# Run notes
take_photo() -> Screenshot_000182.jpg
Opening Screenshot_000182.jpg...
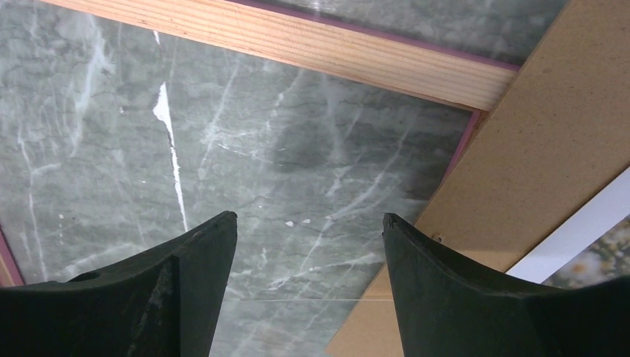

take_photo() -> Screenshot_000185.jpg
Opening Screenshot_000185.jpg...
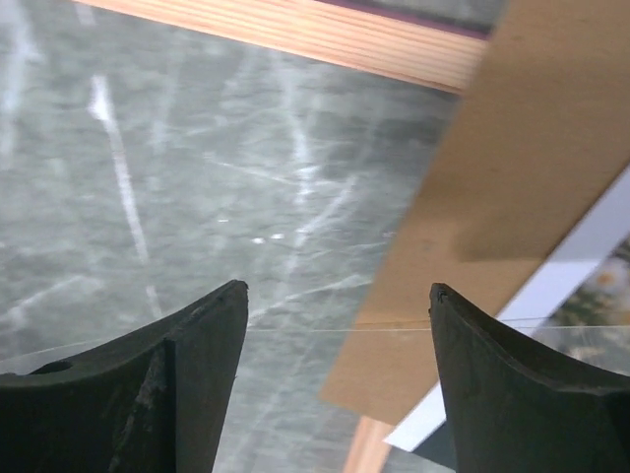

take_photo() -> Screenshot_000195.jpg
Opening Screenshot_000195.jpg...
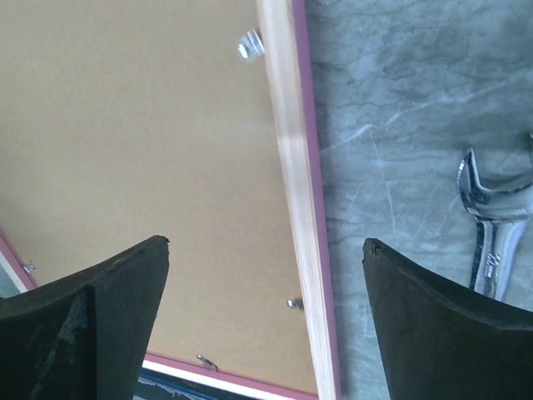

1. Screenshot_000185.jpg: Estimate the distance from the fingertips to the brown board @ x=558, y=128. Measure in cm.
8.9 cm.
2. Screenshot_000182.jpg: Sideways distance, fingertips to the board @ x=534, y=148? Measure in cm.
Right 9.2 cm.
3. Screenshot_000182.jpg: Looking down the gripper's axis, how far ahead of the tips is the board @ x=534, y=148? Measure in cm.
1.0 cm.
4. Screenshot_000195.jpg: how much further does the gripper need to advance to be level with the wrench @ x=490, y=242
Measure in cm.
2.1 cm.
